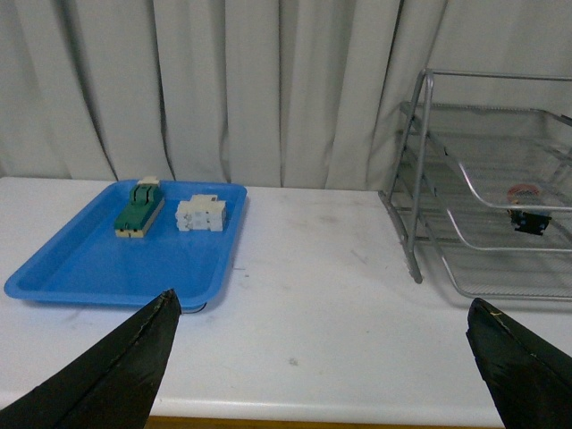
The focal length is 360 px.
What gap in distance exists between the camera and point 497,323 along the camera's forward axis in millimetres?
85

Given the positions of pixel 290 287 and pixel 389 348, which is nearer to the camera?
pixel 389 348

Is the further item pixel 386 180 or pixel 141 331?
pixel 386 180

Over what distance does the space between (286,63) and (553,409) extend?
1.986ft

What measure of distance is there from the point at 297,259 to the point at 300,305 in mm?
95

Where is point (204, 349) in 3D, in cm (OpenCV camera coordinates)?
(-9.1, 14.4, 39.5)

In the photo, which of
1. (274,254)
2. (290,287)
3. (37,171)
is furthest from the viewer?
(37,171)

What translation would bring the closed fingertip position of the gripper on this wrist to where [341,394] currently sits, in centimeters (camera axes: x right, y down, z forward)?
(4.7, 15.3, 25.3)

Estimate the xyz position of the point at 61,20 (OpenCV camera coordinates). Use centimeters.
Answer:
(-35.8, -31.8, 56.3)

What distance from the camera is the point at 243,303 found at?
457 millimetres

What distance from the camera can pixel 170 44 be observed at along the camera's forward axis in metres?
0.574

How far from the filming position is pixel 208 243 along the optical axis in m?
0.564

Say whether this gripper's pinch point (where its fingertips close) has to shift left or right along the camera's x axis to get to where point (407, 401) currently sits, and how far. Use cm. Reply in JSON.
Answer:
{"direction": "right", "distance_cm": 11.2}

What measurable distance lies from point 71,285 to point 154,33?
1.339 ft

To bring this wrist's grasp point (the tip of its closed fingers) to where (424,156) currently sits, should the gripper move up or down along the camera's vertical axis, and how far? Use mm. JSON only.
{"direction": "up", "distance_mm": 106}

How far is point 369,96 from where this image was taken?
614mm

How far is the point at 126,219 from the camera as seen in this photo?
22.25 inches

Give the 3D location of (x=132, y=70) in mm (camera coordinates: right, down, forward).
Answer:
(-259, -254, 600)

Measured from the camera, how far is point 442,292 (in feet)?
1.596

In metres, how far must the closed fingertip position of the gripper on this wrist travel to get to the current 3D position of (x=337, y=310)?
0.368

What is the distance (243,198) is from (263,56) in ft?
0.786

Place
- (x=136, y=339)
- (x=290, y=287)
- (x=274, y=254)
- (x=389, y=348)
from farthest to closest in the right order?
(x=274, y=254), (x=290, y=287), (x=389, y=348), (x=136, y=339)

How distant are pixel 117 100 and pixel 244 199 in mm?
287

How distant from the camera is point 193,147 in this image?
26.72 inches

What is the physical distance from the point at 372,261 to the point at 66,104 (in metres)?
0.596

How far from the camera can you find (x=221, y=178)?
2.344ft

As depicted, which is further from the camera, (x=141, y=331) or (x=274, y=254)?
(x=274, y=254)
